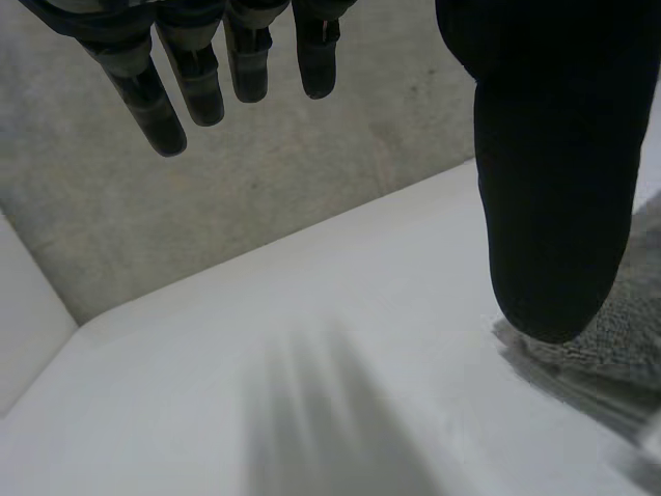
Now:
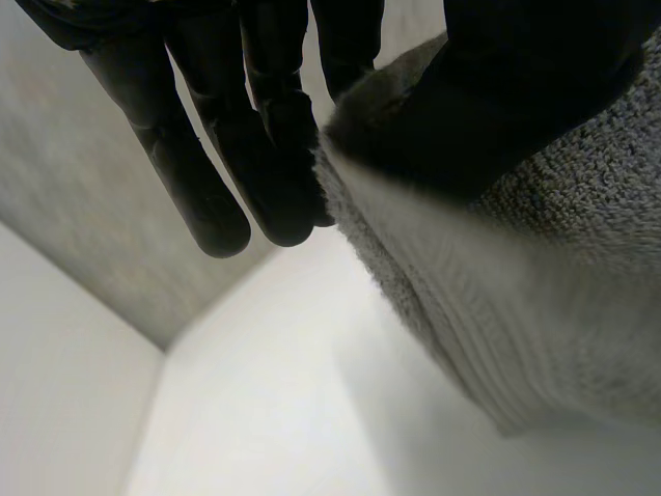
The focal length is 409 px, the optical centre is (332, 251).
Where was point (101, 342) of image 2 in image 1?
[11, 295]
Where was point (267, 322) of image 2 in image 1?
[190, 325]
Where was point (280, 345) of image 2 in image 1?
[193, 351]
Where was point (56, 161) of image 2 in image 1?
[36, 101]
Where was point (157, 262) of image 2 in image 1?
[103, 232]
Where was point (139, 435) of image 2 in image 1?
[11, 404]
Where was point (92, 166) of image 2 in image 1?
[72, 118]
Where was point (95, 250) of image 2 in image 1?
[44, 201]
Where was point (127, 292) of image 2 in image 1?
[61, 252]
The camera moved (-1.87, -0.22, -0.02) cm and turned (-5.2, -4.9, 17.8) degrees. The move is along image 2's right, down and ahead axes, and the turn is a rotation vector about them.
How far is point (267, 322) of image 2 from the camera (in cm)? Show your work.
Same point in image 1: (190, 325)
Lens distortion: small
With the camera's turn undone = (190, 325) rotated by (5.2, 4.9, -17.8) degrees = (252, 319)
Shift in x = 252 - 267 = -15 px
Pixels from centre = 252 - 332 = -80 px
Depth = (focal length * move right - pixels from centre * move ahead) / shift = (409 * (-1.87) - (-80) * (-0.02)) / (-15) = (-764.83 - 1.6) / (-15) = -766.43 / (-15) = 51.1 cm
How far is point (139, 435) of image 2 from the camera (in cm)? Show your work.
Same point in image 1: (11, 404)
Lens distortion: small
With the camera's turn undone = (11, 404) rotated by (5.2, 4.9, -17.8) degrees = (124, 433)
Shift in x = 124 - 139 = -15 px
Pixels from centre = 124 - 332 = -208 px
Depth = (focal length * move right - pixels from centre * move ahead) / shift = (409 * (-1.87) - (-208) * (-0.02)) / (-15) = (-764.83 - 4.16) / (-15) = -768.99 / (-15) = 51.3 cm
